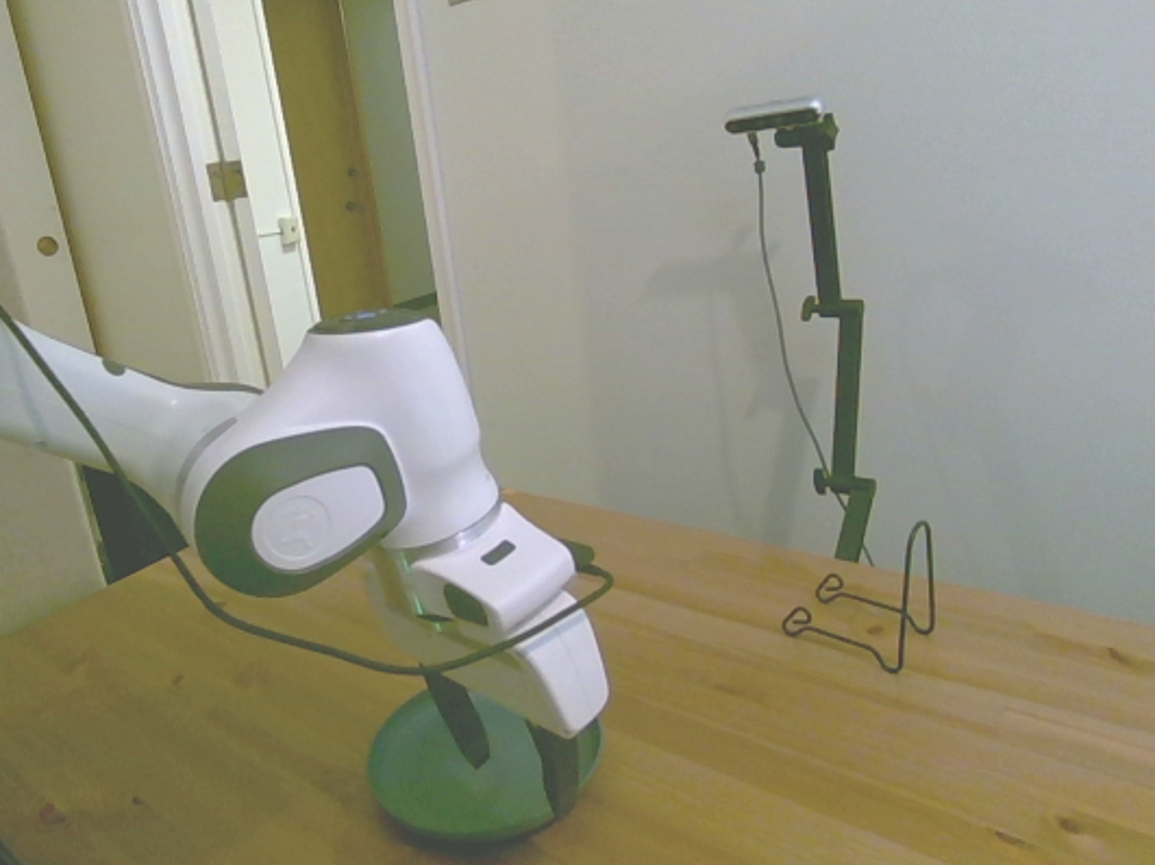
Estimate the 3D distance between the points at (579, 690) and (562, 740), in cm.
7.4
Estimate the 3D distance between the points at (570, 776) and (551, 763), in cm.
2.9
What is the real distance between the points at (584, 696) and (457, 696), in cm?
15.2
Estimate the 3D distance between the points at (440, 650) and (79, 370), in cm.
28.3
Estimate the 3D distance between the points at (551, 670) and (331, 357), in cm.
21.0
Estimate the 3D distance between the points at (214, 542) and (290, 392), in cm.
8.6
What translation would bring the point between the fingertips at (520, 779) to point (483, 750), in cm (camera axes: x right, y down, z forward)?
-2.6, -0.6, 2.9
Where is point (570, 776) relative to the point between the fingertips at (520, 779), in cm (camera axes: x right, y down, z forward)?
3.1, -2.2, -4.3
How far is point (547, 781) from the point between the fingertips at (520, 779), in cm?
5.8
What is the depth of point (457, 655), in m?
0.548
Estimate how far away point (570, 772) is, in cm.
55.0
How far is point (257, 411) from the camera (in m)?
0.457
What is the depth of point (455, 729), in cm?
61.5
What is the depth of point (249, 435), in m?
0.442
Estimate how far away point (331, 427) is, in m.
0.449
